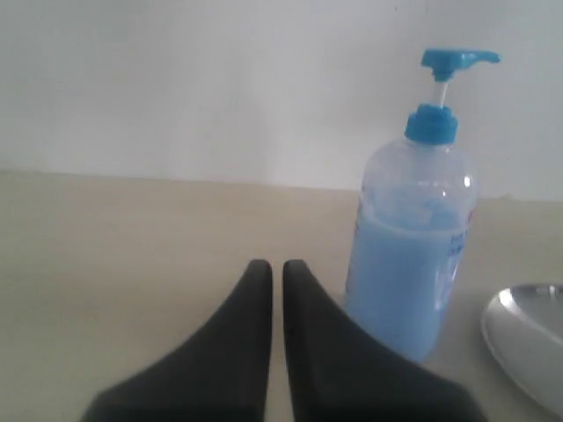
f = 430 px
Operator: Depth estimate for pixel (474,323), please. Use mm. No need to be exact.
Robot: 420
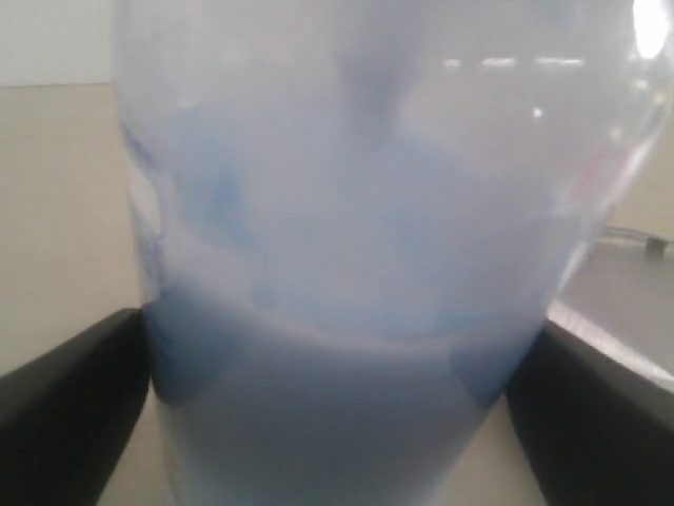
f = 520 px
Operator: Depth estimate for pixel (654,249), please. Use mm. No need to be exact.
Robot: 304
